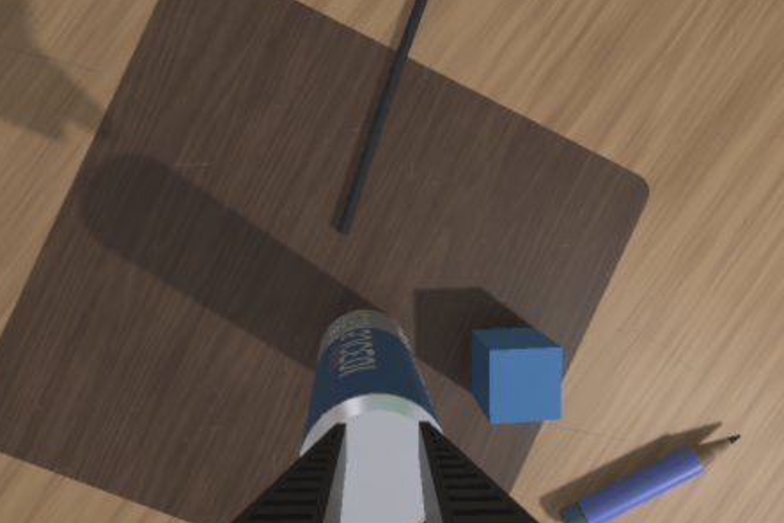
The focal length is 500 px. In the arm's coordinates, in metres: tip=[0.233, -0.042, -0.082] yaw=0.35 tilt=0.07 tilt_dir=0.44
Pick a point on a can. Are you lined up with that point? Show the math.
Can: pixel (376, 422)
Going straight down, the gripper lands at: (379, 412)
Error right in the picture ≈ -0.001 m
Error up in the picture ≈ -0.003 m
Picture right, in the arm's axes = (cos(yaw), sin(yaw)) = (cos(0.35), sin(0.35)) = (0.939, 0.343)
Picture up, in the arm's axes = (-sin(yaw), cos(yaw)) = (-0.343, 0.939)
Move = error right × picture right + error up × picture up = -0.001 × (0.939, 0.343) + (-0.003) × (-0.343, 0.939) = (0.000, -0.003) m
Goal = tip + move = (0.233, -0.042) + (0.000, -0.003) = (0.233, -0.045) m
Length of the move = √(0.000² + (-0.003)²) = 0.003 m
Lined up (within 0.02 m)? 0.003 < 0.02, so yes
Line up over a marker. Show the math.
Marker: pixel (641, 486)
Going straight down, the gripper lands at: (379, 412)
Error right in the picture ≈ 0.169 m
Error up in the picture ≈ -0.108 m
Picture right, in the arm's axes = (cos(yaw), sin(yaw)) = (cos(0.35), sin(0.35)) = (0.939, 0.343)
Picture up, in the arm's axes = (-sin(yaw), cos(yaw)) = (-0.343, 0.939)
Move = error right × picture right + error up × picture up = 0.169 × (0.939, 0.343) + (-0.108) × (-0.343, 0.939) = (0.196, -0.043) m
Goal = tip + move = (0.233, -0.042) + (0.196, -0.043) = (0.429, -0.085) m
Length of the move = √(0.196² + (-0.043)²) = 0.201 m
Lined up before the move (within 0.02 m)? 0.201 ≥ 0.02, so no
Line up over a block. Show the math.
Block: pixel (517, 374)
Going straight down, the gripper lands at: (379, 412)
Error right in the picture ≈ 0.081 m
Error up in the picture ≈ -0.024 m (measured in the arm's xy plane; from this camera angle, the point appears above the landing spot)
Picture right, in the arm's axes = (cos(yaw), sin(yaw)) = (cos(0.35), sin(0.35)) = (0.939, 0.343)
Picture up, in the arm's axes = (-sin(yaw), cos(yaw)) = (-0.343, 0.939)
Move = error right × picture right + error up × picture up = 0.081 × (0.939, 0.343) + (-0.024) × (-0.343, 0.939) = (0.084, 0.005) m
Goal = tip + move = (0.233, -0.042) + (0.084, 0.005) = (0.317, -0.037) m
Length of the move = √(0.084² + 0.005²) = 0.084 m
Lined up before the move (within 0.02 m)? 0.084 ≥ 0.02, so no
